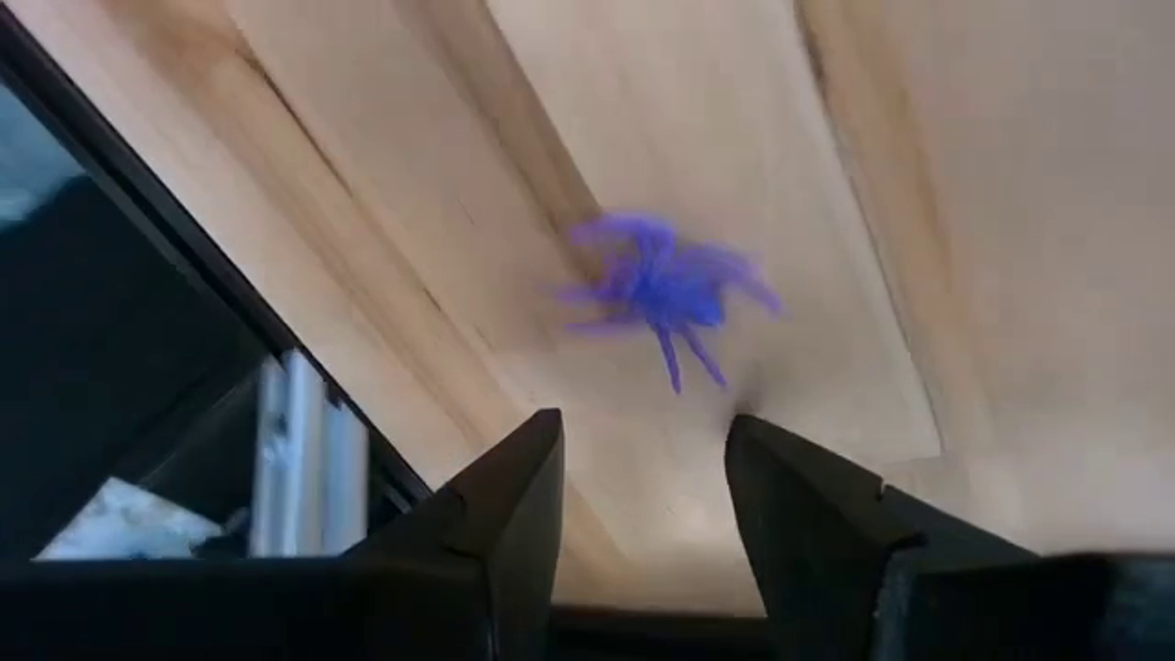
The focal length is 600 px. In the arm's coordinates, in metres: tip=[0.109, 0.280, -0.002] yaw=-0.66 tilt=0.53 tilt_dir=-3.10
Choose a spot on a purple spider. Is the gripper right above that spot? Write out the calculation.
Purple spider: pixel (665, 291)
Going straight down, the gripper lands at: (660, 422)
Error right in the image ≈ -0.001 m
Error up in the image ≈ 0.029 m
Image right, in the arm's axes = (cos(yaw), sin(yaw)) = (cos(-0.66), sin(-0.66)) = (0.790, -0.613)
Image up, in the arm's axes = (-sin(yaw), cos(yaw)) = (0.613, 0.790)
Move = error right × image right + error up × image up = -0.001 × (0.790, -0.613) + 0.029 × (0.613, 0.790) = (0.017, 0.024) m
Goal = tip + move = (0.109, 0.280) + (0.017, 0.024) = (0.126, 0.304) m
Distance to move = √(0.017² + 0.024²) = 0.029 m
Lined up (within 0.02 m)? 0.029 ≥ 0.02, so no
